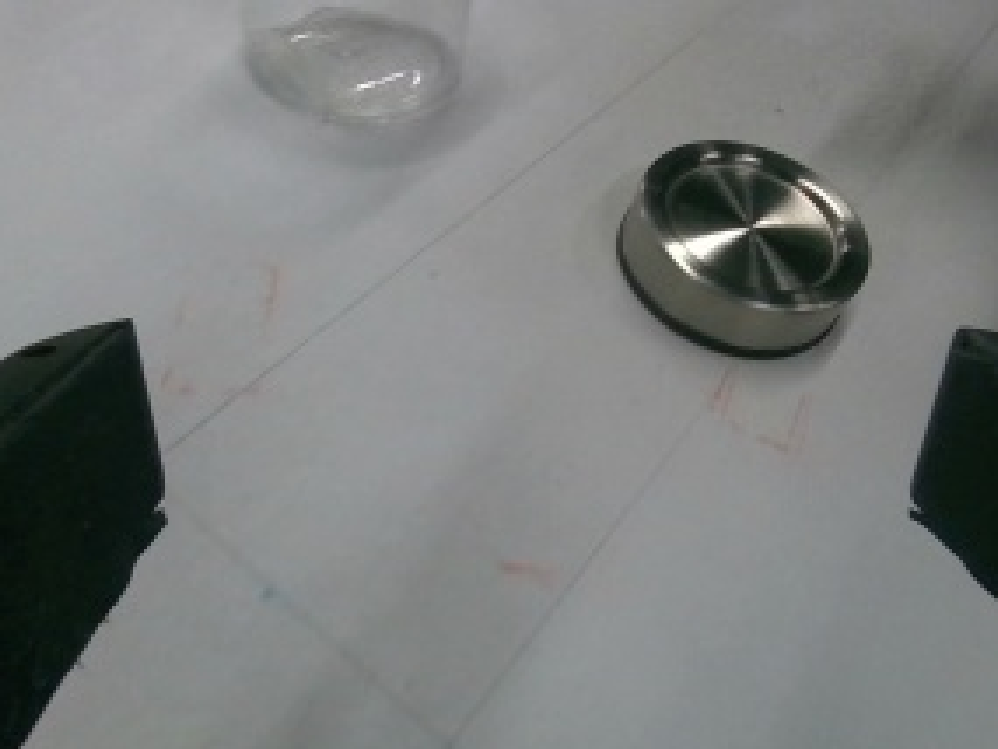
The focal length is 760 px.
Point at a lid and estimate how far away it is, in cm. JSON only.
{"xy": [744, 246], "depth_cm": 21.7}
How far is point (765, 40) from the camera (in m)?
0.316
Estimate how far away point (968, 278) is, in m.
0.255
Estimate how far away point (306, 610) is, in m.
0.162
